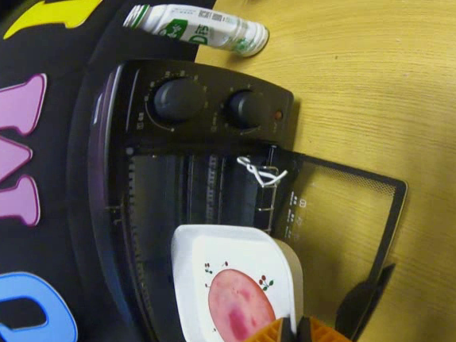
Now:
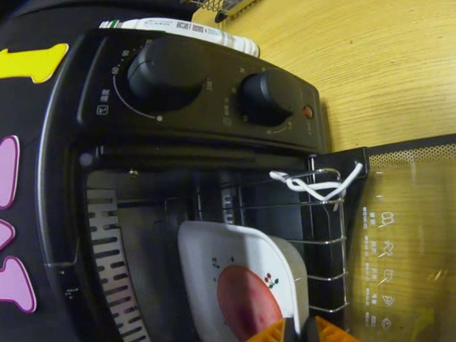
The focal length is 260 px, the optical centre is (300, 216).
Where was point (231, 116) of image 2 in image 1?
[217, 125]
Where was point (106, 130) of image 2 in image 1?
[140, 135]
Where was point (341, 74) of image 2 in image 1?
[318, 84]
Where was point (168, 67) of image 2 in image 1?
[179, 108]
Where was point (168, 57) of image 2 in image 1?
[180, 99]
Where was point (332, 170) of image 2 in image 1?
[274, 167]
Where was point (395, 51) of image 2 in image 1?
[364, 76]
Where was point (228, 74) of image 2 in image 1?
[220, 93]
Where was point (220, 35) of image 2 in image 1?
[235, 23]
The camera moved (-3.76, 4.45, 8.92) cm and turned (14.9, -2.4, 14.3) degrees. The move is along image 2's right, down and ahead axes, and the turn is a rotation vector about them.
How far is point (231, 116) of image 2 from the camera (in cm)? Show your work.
Match in image 1: (217, 125)
Lens distortion: too large to triangulate
Estimated depth ≈ 12.3 cm
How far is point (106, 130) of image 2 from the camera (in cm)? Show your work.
Match in image 1: (140, 135)
Lens distortion: too large to triangulate
Estimated depth ≈ 7.4 cm
